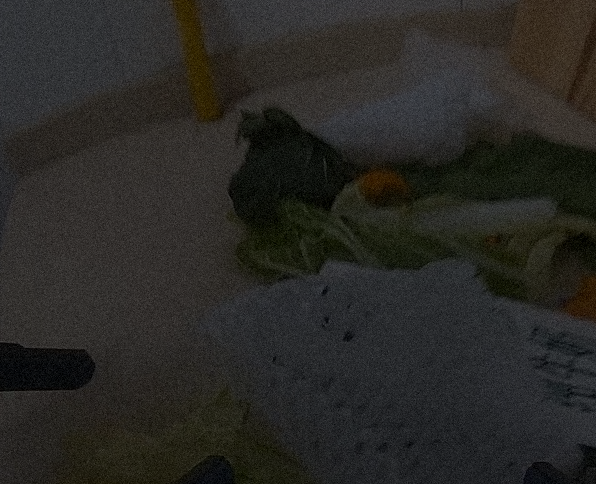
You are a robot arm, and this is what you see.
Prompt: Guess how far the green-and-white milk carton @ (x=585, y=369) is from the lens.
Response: Somewhere near 6.1 in.

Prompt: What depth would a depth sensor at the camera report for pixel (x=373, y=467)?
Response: Roughly 5.5 in.

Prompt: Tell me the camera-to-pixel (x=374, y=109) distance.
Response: 11.1 in or so.

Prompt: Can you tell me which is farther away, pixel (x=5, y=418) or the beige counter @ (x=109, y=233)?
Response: The beige counter @ (x=109, y=233), it's more distant.

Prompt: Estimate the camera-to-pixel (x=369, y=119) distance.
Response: 11.1 in.

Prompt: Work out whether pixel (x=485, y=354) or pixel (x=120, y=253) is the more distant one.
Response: That's pixel (x=120, y=253).

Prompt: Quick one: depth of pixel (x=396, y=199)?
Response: Depth: 10.6 in.

